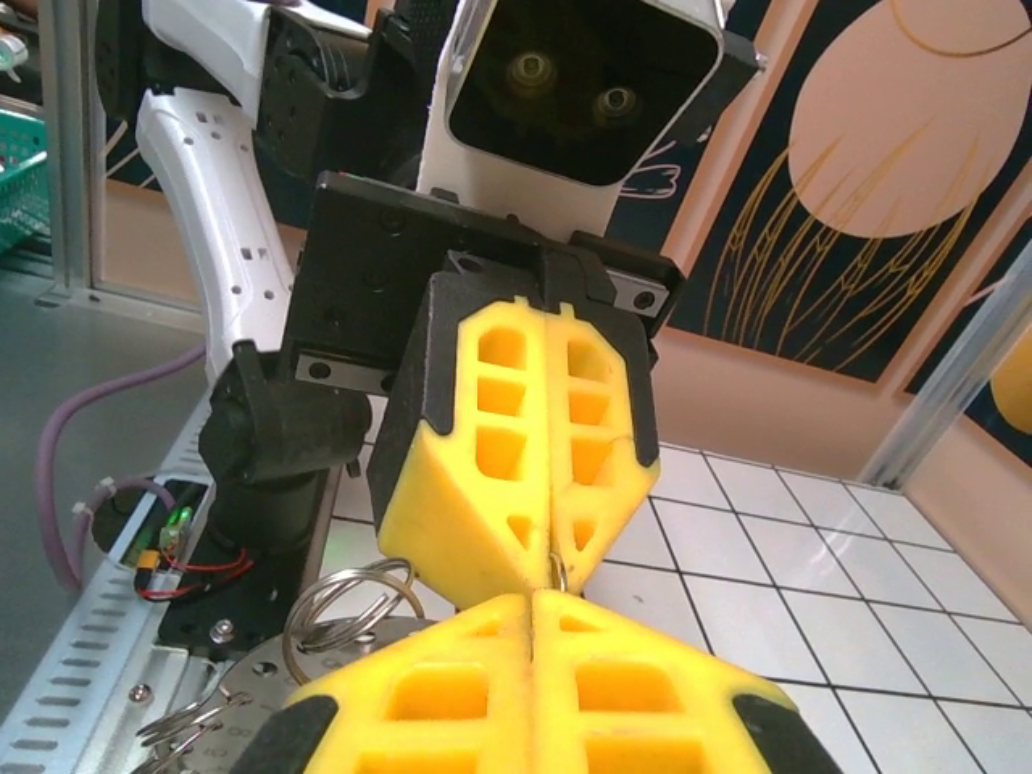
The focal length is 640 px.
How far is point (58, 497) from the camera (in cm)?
42.3
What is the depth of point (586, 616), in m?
0.08
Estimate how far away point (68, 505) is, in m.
0.42
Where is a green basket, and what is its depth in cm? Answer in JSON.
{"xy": [23, 133], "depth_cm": 68.1}
